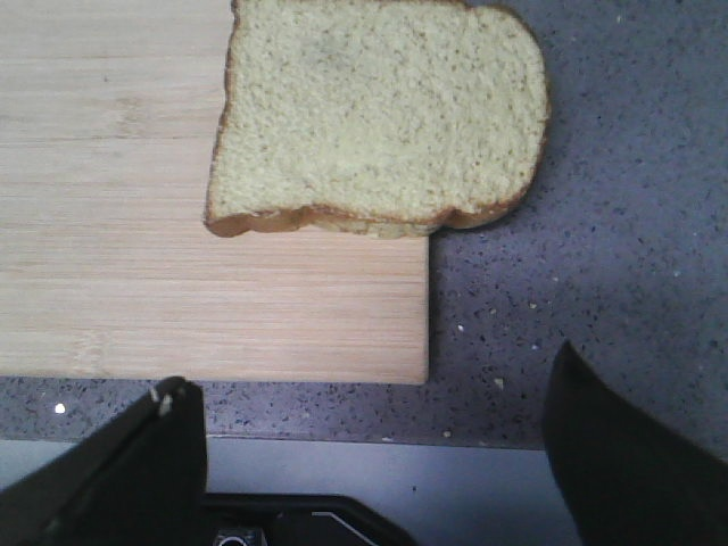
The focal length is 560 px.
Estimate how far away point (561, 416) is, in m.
0.107
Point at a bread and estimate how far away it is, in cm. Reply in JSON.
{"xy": [380, 118], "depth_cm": 24.2}
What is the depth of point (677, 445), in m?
0.081
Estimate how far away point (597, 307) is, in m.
0.241
